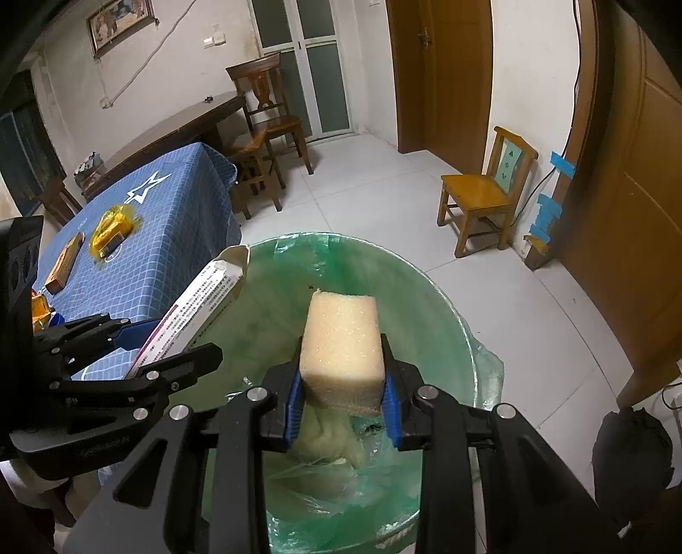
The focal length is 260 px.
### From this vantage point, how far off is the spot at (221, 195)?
0.515 m.

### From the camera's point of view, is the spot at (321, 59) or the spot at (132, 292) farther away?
The spot at (321, 59).

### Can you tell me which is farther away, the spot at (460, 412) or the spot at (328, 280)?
The spot at (328, 280).

